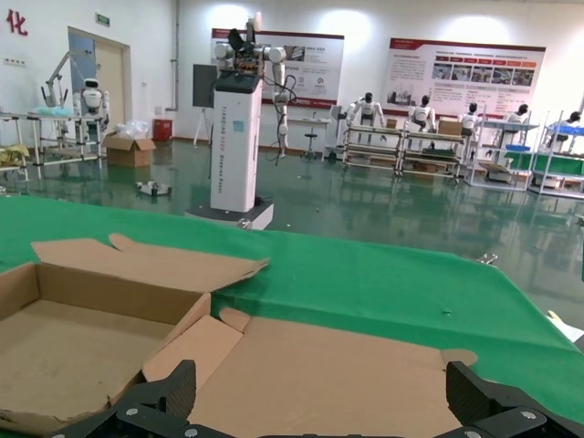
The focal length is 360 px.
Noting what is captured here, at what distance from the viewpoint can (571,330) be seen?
0.533 metres

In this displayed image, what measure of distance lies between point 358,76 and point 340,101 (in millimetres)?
523

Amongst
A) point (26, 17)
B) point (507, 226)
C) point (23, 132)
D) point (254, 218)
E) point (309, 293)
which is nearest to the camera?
point (309, 293)

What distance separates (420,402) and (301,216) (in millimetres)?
3364

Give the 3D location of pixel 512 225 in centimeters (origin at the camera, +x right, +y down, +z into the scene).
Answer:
(247.8, 5.3, 402.4)

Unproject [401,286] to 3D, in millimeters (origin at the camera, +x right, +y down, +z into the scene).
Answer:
(181, 109, 599)

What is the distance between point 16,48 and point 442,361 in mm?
6414

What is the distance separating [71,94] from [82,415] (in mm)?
6506

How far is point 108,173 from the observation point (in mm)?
4566

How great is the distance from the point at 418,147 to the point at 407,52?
162.9cm

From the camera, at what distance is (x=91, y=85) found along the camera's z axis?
5.374 meters

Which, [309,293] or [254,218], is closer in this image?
[309,293]

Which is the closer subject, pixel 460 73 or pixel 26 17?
pixel 26 17

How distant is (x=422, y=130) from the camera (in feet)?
20.480

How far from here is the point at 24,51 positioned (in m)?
4.893

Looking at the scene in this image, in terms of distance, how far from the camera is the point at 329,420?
291 millimetres

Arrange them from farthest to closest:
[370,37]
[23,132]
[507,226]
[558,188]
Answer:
[370,37]
[558,188]
[23,132]
[507,226]

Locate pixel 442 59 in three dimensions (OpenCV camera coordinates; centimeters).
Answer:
(251.5, -274.3, 602.2)

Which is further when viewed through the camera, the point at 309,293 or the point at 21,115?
the point at 21,115

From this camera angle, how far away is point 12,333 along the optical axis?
0.396 m

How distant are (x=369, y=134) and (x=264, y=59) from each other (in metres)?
4.109

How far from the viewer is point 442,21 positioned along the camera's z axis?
19.358 feet

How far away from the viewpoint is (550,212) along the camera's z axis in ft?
15.577
